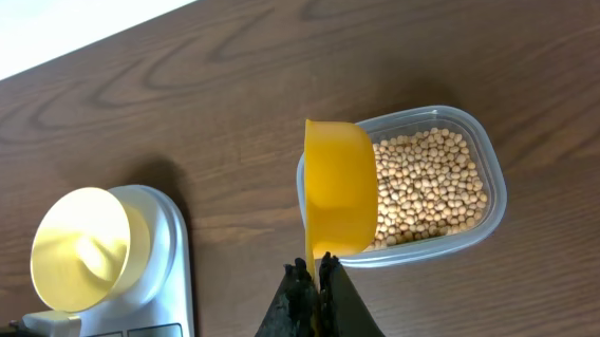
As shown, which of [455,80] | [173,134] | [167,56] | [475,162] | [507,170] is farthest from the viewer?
[167,56]

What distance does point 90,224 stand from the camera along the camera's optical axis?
0.375m

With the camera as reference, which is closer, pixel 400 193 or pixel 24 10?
pixel 400 193

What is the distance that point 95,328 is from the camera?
0.375 meters

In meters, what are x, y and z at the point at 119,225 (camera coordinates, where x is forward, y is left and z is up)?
(0.369, 0.193, -0.061)

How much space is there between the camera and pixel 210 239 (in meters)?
0.389

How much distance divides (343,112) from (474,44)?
0.517ft

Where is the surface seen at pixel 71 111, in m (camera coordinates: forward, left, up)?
(0.507, 0.336, 0.084)

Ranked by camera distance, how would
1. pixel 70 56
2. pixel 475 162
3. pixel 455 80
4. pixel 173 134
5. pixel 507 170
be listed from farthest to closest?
pixel 70 56 → pixel 173 134 → pixel 455 80 → pixel 507 170 → pixel 475 162

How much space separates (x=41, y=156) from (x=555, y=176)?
64.0cm

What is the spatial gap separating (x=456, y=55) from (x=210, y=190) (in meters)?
0.315

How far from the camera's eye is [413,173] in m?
0.292

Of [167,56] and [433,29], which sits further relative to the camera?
[167,56]

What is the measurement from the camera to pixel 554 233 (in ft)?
0.977

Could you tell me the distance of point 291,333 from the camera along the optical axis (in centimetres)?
6.6

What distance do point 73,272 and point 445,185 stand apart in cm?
38.4

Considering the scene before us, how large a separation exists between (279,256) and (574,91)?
33.5 centimetres

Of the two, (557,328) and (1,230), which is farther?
(1,230)

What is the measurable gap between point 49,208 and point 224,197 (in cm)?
26.6

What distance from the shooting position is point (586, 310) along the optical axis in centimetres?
27.7

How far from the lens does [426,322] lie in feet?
1.007

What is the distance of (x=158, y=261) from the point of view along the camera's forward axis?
0.359 metres

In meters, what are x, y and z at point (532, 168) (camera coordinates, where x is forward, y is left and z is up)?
(0.317, -0.220, 0.000)
